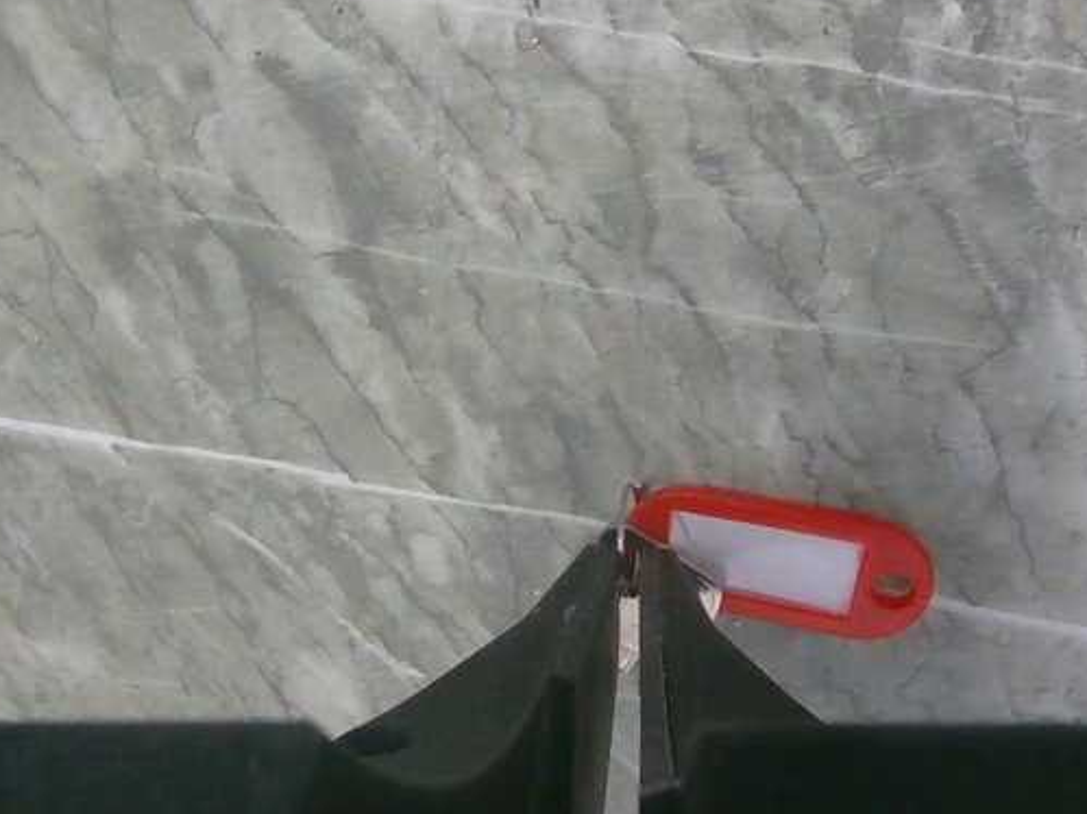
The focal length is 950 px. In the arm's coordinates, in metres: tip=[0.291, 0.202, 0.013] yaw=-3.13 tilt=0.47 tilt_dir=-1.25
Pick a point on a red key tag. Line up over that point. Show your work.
Red key tag: at (774, 564)
Going straight down, the gripper lands at: (632, 546)
Offset right in the image ≈ 0.024 m
Offset up in the image ≈ 0.001 m
Image right, in the arm's axes = (cos(yaw), sin(yaw)) = (cos(-3.13), sin(-3.13)) = (-1.000, -0.012)
Image up, in the arm's axes = (-sin(yaw), cos(yaw)) = (0.012, -1.000)
Move = offset right × image right + offset up × image up = 0.024 × (-1.000, -0.012) + 0.001 × (0.012, -1.000) = (-0.024, -0.001) m
Target = tip + move = (0.291, 0.202) + (-0.024, -0.001) = (0.267, 0.201) m
Distance to move = √((-0.024)² + (-0.001)²) = 0.024 m
Already lined up (within 0.02 m)? 0.024 ≥ 0.02, so no
